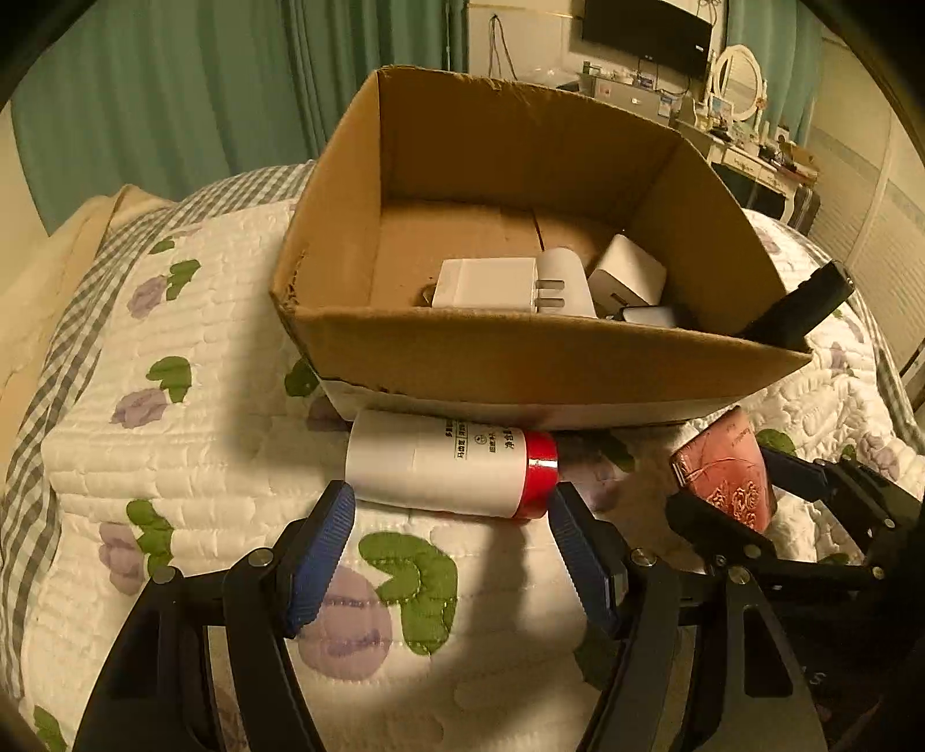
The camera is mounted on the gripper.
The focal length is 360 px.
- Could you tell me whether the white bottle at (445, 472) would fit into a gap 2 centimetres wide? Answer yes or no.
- no
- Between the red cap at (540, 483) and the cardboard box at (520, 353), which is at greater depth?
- the red cap
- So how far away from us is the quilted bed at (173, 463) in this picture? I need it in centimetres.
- 12.5 centimetres from the camera.
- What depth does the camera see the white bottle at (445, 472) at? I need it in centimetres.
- It's 11.1 centimetres away.
